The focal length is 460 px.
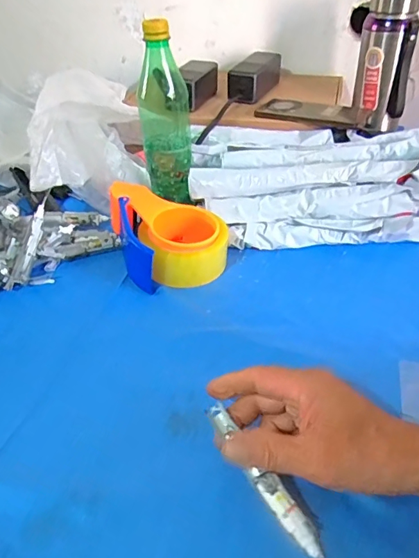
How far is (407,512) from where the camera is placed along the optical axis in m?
0.311

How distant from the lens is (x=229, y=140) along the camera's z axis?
2.275ft

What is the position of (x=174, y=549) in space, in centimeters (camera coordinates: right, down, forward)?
(-2.3, 17.9, 29.8)

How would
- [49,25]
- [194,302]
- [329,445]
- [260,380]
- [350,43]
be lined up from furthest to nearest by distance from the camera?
1. [49,25]
2. [350,43]
3. [194,302]
4. [260,380]
5. [329,445]

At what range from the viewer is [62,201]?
70.0 cm

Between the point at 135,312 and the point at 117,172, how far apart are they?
8.80 inches

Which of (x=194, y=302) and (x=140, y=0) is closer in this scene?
(x=194, y=302)

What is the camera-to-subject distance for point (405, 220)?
0.553m

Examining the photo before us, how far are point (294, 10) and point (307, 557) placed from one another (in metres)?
0.856

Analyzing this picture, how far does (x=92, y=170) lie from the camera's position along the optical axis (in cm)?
65.6

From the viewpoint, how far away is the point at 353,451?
0.967 feet

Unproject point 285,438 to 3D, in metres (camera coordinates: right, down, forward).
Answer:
(0.052, 0.108, 0.307)

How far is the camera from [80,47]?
0.991 m

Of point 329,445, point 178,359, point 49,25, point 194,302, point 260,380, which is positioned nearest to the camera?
point 329,445

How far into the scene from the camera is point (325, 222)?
571 mm

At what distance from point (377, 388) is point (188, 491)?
0.183 meters

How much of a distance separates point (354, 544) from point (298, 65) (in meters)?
0.820

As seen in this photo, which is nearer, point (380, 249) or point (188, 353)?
point (188, 353)

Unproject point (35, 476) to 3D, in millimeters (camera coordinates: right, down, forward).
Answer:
(-134, 152, 350)

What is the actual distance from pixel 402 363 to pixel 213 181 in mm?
313

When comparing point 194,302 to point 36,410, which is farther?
point 194,302

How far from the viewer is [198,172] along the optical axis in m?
0.594

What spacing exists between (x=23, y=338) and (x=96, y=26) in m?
0.752
